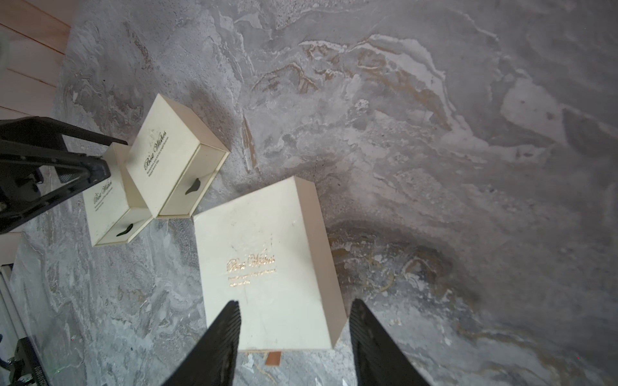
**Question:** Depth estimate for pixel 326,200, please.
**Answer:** About 0.160 m.

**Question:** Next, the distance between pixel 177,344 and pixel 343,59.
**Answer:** approx 0.287 m

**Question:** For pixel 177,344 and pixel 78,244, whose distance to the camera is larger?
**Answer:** Looks like pixel 78,244.

